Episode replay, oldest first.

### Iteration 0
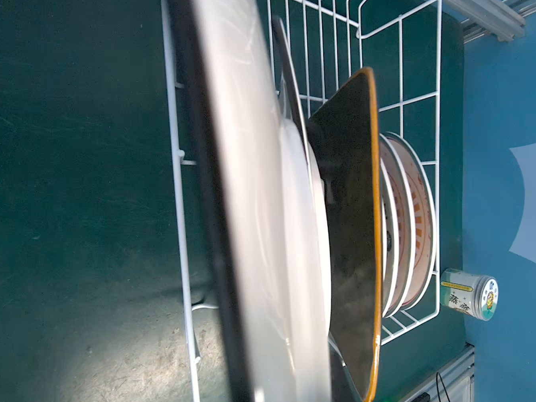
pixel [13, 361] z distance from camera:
248 mm
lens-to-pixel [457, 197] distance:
571 mm
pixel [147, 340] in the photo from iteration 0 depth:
291 mm
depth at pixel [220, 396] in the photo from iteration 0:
326 mm

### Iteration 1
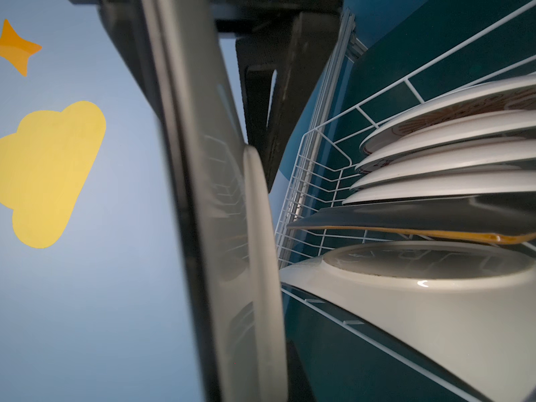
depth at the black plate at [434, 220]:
144 mm
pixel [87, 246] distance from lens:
387 mm
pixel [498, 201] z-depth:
145 mm
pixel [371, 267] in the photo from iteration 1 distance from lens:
184 mm

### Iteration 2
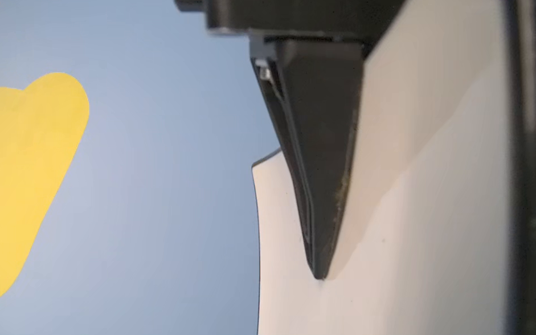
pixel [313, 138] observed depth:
101 mm
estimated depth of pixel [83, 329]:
426 mm
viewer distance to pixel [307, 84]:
96 mm
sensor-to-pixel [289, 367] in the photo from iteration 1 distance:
69 mm
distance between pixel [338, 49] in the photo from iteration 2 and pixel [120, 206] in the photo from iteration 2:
425 mm
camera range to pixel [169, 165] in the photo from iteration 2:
495 mm
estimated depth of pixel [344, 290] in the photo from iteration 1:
173 mm
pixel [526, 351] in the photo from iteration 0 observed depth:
518 mm
